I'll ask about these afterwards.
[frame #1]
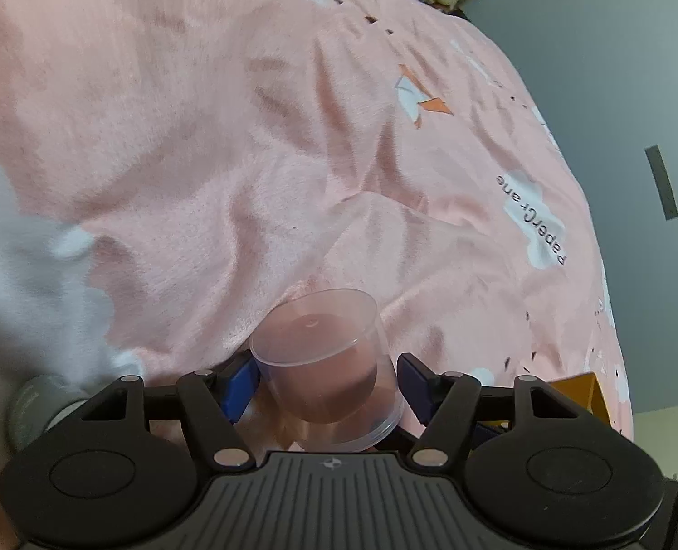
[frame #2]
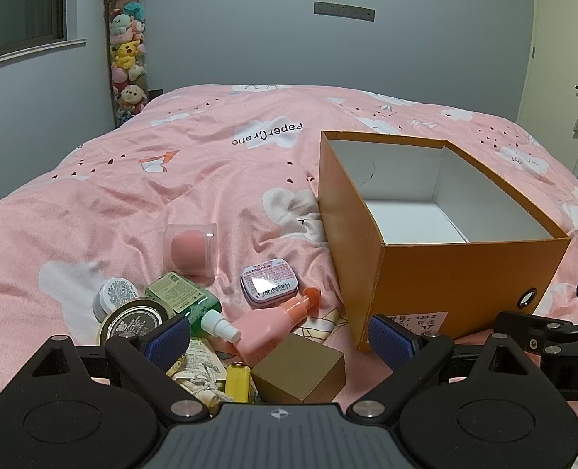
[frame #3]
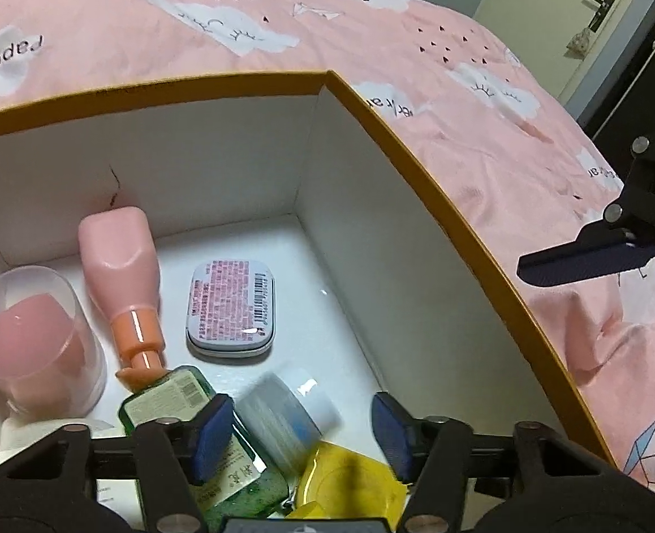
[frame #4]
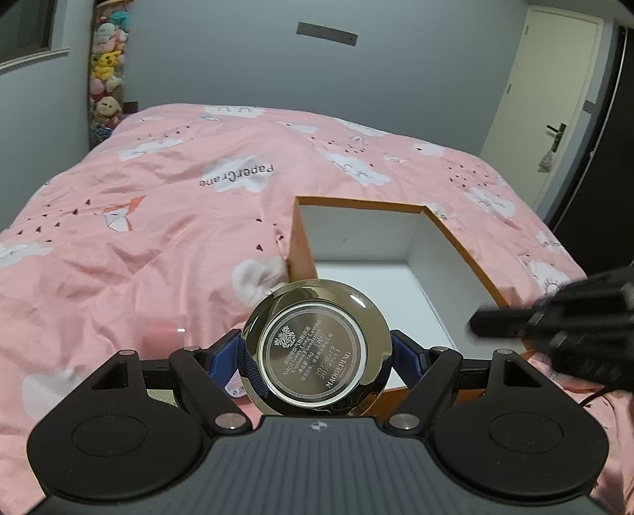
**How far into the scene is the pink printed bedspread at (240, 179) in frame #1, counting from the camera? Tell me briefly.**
It's 14.7 centimeters away.

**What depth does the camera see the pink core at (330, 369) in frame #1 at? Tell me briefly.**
It's about 12.1 centimeters away.

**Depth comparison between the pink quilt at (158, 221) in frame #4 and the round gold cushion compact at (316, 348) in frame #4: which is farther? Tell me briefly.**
The pink quilt is more distant.

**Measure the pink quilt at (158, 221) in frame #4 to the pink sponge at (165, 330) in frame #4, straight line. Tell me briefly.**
I'd say 23.2 centimeters.

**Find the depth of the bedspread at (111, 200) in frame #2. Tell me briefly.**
It's roughly 37.0 centimeters from the lens.

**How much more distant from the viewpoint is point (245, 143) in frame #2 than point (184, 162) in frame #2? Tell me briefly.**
Roughly 12.5 centimeters.

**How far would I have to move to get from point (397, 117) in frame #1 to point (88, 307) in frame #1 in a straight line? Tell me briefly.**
It's about 22.9 centimeters.

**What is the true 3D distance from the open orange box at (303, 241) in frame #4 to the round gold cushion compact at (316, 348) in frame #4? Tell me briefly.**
Close to 21.2 centimeters.

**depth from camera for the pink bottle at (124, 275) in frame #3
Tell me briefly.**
Depth: 19.6 centimeters.

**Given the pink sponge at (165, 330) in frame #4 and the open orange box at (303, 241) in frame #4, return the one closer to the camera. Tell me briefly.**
That would be the pink sponge.

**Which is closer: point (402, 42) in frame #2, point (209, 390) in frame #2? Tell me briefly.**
Point (209, 390) in frame #2 is nearer.

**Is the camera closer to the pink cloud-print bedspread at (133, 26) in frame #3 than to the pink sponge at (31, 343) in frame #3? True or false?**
false

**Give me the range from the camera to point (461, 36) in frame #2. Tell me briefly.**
It's about 170.5 centimeters away.

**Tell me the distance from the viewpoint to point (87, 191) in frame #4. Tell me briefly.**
46.6 centimeters, roughly.

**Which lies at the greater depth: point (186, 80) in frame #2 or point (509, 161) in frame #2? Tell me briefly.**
Farther: point (186, 80) in frame #2

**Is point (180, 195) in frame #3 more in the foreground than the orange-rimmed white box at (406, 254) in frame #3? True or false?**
false

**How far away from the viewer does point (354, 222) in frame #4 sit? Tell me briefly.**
About 43.5 centimeters from the camera.

